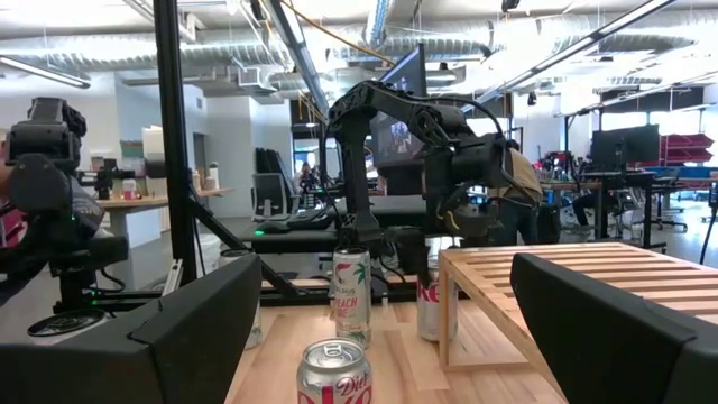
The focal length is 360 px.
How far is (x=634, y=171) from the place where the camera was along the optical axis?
3.570 meters

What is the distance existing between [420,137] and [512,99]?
5271 mm

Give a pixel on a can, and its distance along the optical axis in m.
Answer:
(332,376), 0.291 m

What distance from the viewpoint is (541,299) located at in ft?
0.304

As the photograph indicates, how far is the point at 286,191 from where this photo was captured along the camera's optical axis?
4.508 metres

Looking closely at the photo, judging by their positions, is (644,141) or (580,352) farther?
(644,141)

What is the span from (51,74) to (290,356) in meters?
5.545

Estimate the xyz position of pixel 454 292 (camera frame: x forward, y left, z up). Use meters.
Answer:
(0.507, -0.139, -0.124)

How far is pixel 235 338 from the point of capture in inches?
3.53

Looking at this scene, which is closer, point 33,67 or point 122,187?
point 122,187

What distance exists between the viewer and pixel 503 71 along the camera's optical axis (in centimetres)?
488.2

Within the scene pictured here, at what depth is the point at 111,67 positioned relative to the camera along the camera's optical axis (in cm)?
422.8

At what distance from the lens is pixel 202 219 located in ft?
2.455

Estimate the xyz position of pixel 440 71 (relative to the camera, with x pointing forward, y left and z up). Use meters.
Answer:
(5.108, -1.199, 1.886)

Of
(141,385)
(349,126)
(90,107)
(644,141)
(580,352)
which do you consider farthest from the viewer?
(90,107)

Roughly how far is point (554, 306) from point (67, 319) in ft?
2.934

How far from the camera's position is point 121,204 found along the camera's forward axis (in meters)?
2.232

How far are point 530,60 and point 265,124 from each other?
364.3 centimetres
